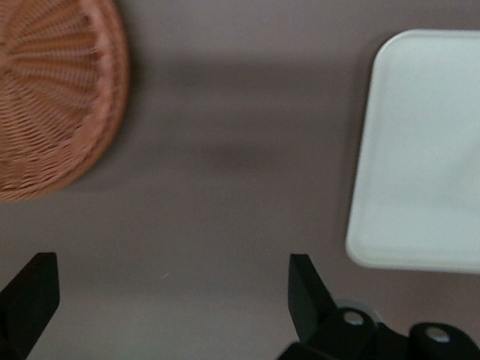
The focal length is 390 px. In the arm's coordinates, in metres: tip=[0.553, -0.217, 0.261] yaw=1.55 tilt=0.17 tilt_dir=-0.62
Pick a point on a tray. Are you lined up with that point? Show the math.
Tray: pixel (430, 159)
Spot straight below the gripper: (216, 107)
Error right in the image ~ 0.229 m
Error up in the image ~ -0.053 m
Image right, in the arm's axes = (cos(yaw), sin(yaw)) = (cos(1.55), sin(1.55)) = (0.021, 1.000)
Image up, in the arm's axes = (-sin(yaw), cos(yaw)) = (-1.000, 0.021)
Move = error right * image right + error up * image up = 0.229 * (0.021, 1.000) + (-0.053) * (-1.000, 0.021) = (0.058, 0.228) m
New position = tip + move = (0.553, -0.217) + (0.058, 0.228) = (0.611, 0.011) m
Length of the move = sqrt(0.058**2 + 0.228**2) = 0.235 m
Lined up (within 0.02 m)? 0.235 >= 0.02, so no
